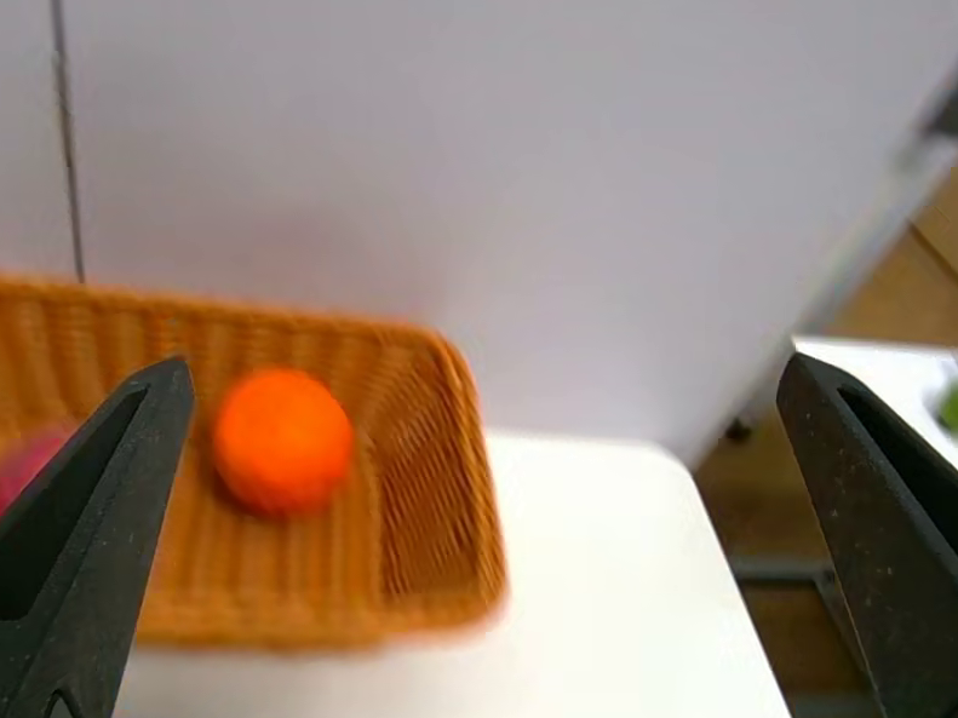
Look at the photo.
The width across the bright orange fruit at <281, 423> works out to 7 centimeters.
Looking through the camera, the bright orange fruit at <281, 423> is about 38 centimeters away.
